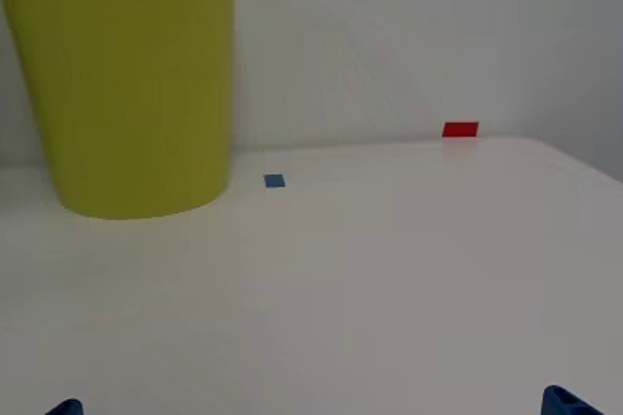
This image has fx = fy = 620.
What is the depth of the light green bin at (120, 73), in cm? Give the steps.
True size ≈ 16.8 cm
Edge pixels: (22, 69), (232, 69)
Size in the image = 232 − 22 = 210 px
Depth = focal length × true size ÷ size in the image = 620 × 16.8 ÷ 210 = 49.6 cm
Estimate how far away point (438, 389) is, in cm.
31.8
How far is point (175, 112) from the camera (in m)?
0.493
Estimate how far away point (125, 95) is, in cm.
47.2
